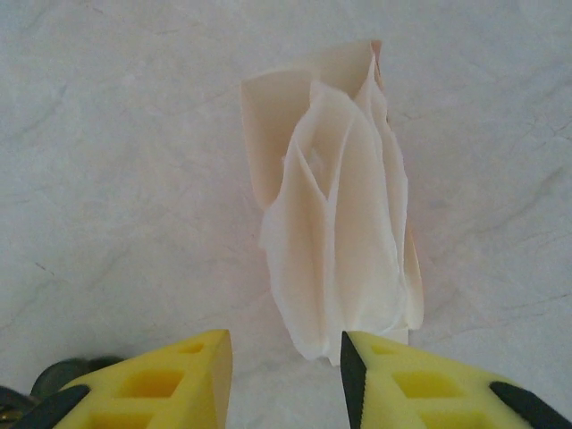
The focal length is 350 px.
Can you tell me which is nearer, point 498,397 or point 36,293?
point 498,397

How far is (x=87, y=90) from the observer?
26.9 centimetres

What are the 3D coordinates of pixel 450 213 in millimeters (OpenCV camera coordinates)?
(104, -2, 216)

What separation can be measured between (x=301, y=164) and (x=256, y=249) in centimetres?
11.8

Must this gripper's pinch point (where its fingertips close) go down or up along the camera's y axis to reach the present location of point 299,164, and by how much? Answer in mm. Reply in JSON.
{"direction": "up", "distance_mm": 53}

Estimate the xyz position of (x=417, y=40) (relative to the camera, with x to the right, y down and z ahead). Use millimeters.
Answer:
(92, -119, 236)

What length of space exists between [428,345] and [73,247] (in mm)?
246

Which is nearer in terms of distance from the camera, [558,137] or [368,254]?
[368,254]

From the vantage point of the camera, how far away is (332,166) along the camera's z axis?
0.388 ft

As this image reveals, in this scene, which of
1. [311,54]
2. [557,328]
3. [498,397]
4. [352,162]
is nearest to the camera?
[498,397]

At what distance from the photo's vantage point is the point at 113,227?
0.248 meters

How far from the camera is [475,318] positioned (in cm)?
20.5

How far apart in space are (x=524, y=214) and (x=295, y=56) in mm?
180

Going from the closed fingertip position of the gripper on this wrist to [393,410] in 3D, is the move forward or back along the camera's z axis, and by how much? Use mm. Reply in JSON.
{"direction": "back", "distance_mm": 37}

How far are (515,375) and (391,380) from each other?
18.2 centimetres

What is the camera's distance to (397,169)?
0.397ft

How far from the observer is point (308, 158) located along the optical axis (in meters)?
0.121

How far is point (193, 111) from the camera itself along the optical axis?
253 millimetres

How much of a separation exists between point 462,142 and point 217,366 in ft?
0.686

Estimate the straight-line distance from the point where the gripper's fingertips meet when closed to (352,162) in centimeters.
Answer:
6.2

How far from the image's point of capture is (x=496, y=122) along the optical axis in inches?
8.66

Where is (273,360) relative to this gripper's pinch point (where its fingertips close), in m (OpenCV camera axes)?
(-0.007, 0.055, 0.125)

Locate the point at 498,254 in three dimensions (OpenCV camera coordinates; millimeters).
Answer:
(129, 23, 208)

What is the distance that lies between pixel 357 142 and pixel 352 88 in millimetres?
21

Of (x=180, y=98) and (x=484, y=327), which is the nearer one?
(x=484, y=327)

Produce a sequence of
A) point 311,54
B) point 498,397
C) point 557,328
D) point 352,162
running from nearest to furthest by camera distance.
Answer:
point 498,397
point 352,162
point 557,328
point 311,54

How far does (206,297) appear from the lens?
23.0 centimetres
